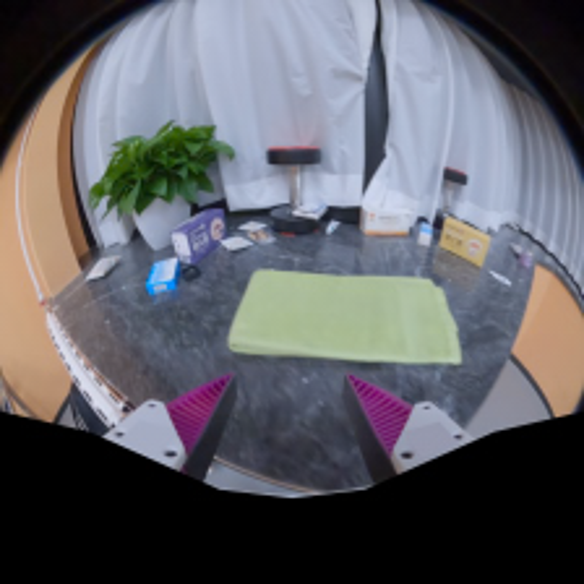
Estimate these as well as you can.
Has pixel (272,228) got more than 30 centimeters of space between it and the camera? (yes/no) Yes.
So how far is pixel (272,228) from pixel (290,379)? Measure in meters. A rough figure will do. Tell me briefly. distance from pixel (272,228) to pixel (290,379) is roughly 0.53 meters
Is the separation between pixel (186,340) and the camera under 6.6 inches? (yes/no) No.
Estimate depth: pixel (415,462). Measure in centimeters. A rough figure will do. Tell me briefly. The depth of pixel (415,462) is 5 centimeters.
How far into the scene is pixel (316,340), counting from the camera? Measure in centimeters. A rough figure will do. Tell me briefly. In camera coordinates, pixel (316,340) has a depth of 34 centimeters.
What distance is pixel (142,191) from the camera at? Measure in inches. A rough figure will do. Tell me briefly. Along the camera's viewing axis, pixel (142,191) is 18 inches out.
